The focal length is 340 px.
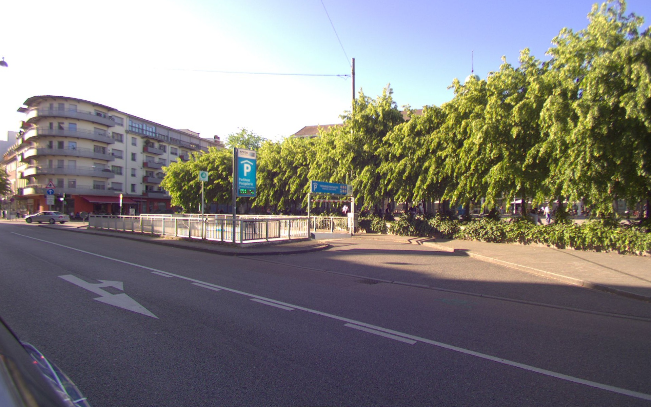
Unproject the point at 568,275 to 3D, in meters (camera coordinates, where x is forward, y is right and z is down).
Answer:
(7.70, 5.65, 1.61)

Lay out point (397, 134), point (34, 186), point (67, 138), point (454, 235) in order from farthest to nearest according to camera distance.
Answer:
point (34, 186) > point (67, 138) > point (397, 134) > point (454, 235)

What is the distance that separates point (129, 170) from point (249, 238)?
190 ft

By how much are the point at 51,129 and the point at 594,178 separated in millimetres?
65833

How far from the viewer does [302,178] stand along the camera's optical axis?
26.2 meters

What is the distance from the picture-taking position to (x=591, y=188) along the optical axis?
11.1 metres

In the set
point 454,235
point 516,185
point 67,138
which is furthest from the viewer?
point 67,138

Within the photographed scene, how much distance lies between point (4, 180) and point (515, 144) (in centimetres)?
7965

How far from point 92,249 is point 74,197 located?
48.7 metres

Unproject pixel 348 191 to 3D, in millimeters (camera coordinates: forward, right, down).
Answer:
(18942, 1538, -590)

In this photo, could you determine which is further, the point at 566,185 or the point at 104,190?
the point at 104,190

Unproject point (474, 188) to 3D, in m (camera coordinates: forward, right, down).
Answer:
(15.07, 6.89, -0.62)

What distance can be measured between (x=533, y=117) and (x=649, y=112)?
9.74 feet

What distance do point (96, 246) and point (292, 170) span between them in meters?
14.8

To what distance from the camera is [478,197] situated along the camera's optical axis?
17.8 metres

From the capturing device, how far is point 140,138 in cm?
6378

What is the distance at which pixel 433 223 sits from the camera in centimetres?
1689

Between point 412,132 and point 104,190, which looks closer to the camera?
point 412,132

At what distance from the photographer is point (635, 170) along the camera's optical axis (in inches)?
419

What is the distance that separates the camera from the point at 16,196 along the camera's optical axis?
58448 mm

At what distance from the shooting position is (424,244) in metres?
14.8

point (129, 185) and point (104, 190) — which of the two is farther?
point (129, 185)

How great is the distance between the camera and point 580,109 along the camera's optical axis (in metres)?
10.3
